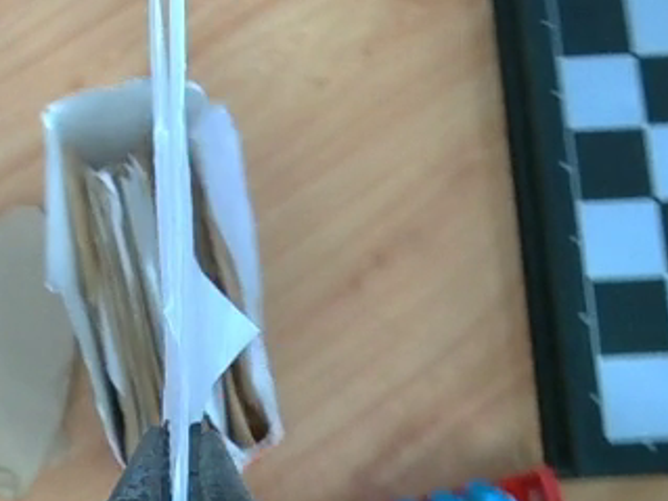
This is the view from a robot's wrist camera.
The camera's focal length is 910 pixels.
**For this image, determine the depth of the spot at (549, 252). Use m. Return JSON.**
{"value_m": 0.429}

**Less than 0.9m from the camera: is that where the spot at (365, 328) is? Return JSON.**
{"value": true}

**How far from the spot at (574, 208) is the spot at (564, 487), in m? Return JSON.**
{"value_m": 0.129}

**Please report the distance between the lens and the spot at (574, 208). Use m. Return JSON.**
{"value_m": 0.435}

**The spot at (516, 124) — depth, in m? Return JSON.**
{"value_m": 0.473}

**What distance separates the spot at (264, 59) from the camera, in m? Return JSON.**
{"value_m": 0.477}

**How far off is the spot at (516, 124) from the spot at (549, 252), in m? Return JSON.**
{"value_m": 0.077}

